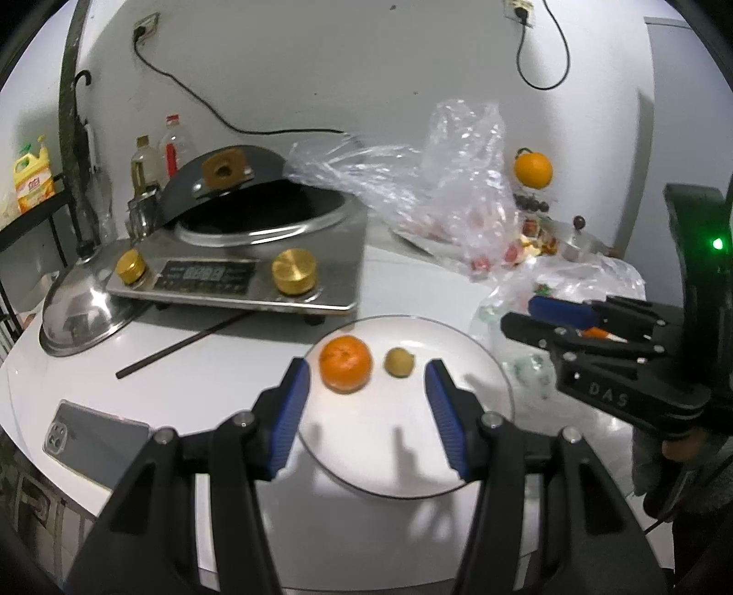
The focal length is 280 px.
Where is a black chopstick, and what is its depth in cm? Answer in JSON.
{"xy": [174, 348], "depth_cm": 26.1}
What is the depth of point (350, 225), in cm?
34.7
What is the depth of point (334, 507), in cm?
15.2
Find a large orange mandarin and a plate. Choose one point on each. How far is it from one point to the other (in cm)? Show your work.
Large orange mandarin: at (344, 360), depth ≈ 21.4 cm
Plate: at (375, 436), depth ≈ 19.7 cm
Gap across the image ≈ 6.3 cm
Depth gap = 21.4 - 19.7 = 1.7 cm
Straight-line distance = √(gap across the image² + depth gap²) = √(6.3² + 1.7²) = 6.5 cm
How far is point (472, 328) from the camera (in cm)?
30.7
